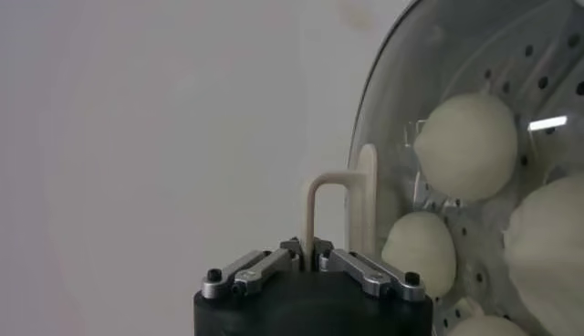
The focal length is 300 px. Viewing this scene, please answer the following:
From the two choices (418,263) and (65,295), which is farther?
(65,295)

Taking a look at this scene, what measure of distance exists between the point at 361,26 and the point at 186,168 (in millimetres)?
413

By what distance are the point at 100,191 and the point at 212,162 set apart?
18.9 centimetres

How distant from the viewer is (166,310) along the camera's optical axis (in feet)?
1.637

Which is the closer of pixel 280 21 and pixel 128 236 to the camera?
pixel 128 236

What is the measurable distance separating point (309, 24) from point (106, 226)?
19.81 inches

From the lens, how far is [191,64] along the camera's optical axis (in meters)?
0.532

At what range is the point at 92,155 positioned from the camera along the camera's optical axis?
0.501 metres

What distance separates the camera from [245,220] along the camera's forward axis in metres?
0.523

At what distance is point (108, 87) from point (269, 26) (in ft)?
0.990

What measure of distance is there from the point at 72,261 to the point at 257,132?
37.3 cm

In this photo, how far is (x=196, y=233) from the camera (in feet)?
1.694

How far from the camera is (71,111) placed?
502 mm

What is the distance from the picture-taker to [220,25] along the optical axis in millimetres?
539

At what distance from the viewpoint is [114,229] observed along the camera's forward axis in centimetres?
50.0

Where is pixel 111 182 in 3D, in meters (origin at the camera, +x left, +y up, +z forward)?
(0.307, -0.022, 0.503)

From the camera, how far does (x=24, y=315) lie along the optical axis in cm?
47.6

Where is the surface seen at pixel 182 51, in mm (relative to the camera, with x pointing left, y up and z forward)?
(198, 209, 531)

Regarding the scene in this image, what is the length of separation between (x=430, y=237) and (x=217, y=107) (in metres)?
0.415

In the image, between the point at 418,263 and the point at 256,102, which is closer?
the point at 418,263

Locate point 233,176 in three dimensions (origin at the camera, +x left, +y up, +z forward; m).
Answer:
(0.106, -0.013, 0.530)
